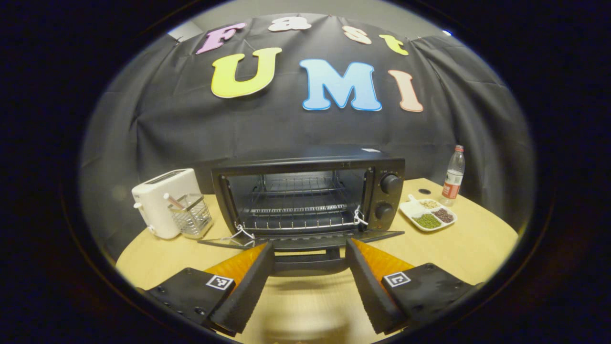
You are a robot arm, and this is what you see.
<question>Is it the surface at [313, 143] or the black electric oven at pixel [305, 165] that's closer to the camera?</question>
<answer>black electric oven at pixel [305, 165]</answer>
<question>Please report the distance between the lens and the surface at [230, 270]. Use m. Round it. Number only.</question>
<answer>0.08</answer>
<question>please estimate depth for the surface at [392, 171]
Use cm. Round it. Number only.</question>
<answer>25</answer>
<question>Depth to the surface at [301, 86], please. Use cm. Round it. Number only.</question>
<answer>54</answer>
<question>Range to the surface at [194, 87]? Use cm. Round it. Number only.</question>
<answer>46</answer>
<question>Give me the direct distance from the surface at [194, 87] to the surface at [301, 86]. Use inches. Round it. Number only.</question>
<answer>21</answer>
